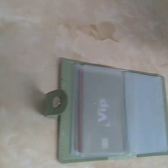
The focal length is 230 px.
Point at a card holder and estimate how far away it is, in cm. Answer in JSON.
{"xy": [111, 117], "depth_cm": 25.5}
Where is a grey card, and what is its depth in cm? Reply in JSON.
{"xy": [100, 117], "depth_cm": 24.7}
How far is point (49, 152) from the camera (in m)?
0.216
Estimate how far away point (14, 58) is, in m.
0.222
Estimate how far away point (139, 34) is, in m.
0.325
